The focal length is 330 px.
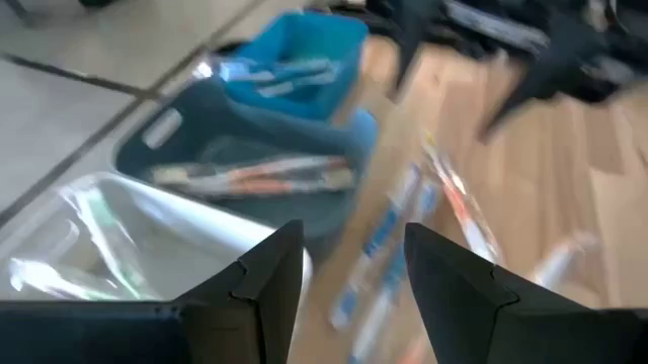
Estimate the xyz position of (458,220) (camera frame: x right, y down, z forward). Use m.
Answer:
(0.124, 0.034, 0.307)

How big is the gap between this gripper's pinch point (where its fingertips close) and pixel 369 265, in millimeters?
181

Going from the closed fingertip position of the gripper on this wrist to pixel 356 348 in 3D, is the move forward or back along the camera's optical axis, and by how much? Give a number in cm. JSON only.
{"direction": "forward", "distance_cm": 12.9}

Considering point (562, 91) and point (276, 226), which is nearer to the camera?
point (562, 91)

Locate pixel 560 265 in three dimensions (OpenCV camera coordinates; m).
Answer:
(0.197, 0.068, 0.273)

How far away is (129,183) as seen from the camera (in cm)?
24.7

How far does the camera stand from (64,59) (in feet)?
7.177

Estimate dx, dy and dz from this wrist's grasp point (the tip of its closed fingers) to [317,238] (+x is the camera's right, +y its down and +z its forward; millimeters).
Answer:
(-16, 19, 125)

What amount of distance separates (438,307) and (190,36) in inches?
105.59

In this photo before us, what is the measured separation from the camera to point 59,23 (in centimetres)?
250.5

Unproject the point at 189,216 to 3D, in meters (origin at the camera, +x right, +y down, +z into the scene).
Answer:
(-0.101, 0.024, 0.242)

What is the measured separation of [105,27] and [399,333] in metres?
3.097

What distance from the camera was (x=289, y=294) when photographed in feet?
0.266

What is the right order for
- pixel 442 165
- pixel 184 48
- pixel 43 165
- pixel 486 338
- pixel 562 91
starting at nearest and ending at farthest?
1. pixel 486 338
2. pixel 562 91
3. pixel 442 165
4. pixel 43 165
5. pixel 184 48

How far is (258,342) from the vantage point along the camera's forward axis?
58 mm

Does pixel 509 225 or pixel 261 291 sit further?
pixel 509 225

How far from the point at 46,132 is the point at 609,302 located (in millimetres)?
2275

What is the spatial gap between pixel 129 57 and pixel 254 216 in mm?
2414

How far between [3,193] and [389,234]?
6.253 feet

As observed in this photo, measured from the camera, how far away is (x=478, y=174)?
1.125 ft

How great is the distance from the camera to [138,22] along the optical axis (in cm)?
249.7

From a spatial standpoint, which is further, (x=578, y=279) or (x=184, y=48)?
(x=184, y=48)

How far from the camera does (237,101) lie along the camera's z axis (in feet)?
1.151

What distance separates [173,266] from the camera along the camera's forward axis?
0.286 m

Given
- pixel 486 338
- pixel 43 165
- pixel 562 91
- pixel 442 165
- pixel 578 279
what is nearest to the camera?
pixel 486 338

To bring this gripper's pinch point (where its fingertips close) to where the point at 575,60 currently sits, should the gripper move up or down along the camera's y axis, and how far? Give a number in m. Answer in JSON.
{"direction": "up", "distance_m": 0.089}

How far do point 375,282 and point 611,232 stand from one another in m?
0.224
